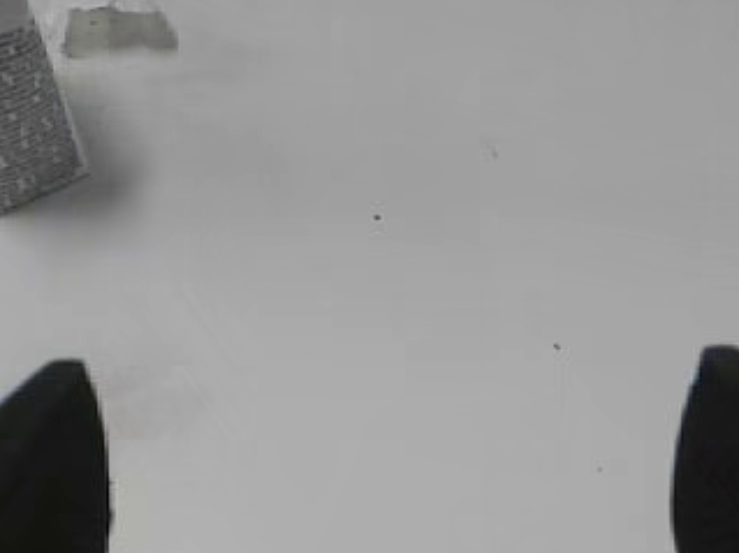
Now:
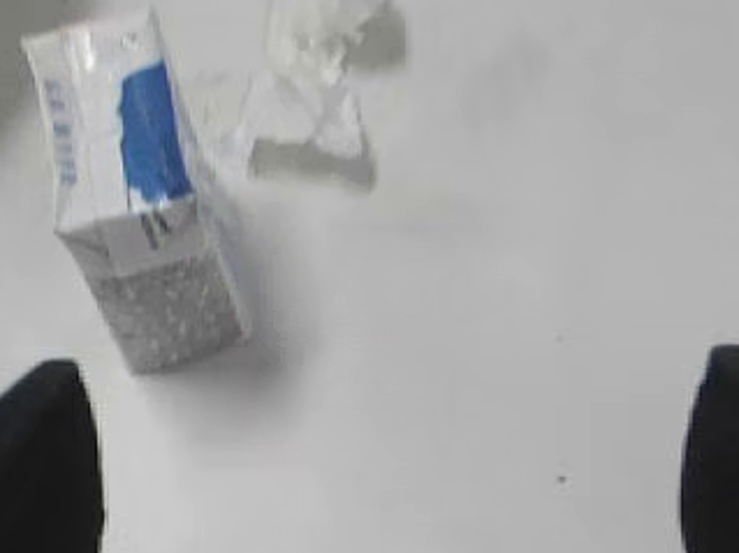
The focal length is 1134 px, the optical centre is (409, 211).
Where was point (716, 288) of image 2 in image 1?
[480, 64]
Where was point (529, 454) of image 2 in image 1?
[352, 203]
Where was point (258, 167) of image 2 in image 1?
[71, 52]
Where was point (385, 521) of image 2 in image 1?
[239, 274]
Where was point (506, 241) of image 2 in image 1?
[300, 65]
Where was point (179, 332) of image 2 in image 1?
[22, 141]
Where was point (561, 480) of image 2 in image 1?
[383, 216]
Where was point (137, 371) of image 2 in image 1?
out of view
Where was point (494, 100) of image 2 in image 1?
out of view
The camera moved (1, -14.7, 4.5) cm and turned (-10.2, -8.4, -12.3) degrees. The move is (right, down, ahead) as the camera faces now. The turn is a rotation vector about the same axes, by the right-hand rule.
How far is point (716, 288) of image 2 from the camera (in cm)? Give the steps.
Match in image 1: (480, 64)
Lens distortion: small
With the camera's turn undone = (480, 64) rotated by (10.2, 8.4, 12.3) degrees = (709, -114)
Shift in y = -114 − 288 = -402 px
Pixels from centre = -114 − 211 = -325 px
Depth = (focal length × move down − pixels from centre × move ahead) / shift = (1134 × (-14.7) − (-325) × 4.5) / (-402) = (-16669.8 − (-1462.5)) / (-402) = -15207.3 / (-402) = 37.8 cm
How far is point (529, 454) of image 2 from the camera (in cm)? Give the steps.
Match in image 1: (352, 203)
Lens distortion: small
With the camera's turn undone = (352, 203) rotated by (10.2, 8.4, 12.3) degrees = (543, 5)
Shift in y = 5 − 454 = -449 px
Pixels from centre = 5 − 211 = -206 px
Depth = (focal length × move down − pixels from centre × move ahead) / shift = (1134 × (-14.7) − (-206) × 4.5) / (-449) = (-16669.8 − (-927)) / (-449) = -15742.8 / (-449) = 35.1 cm
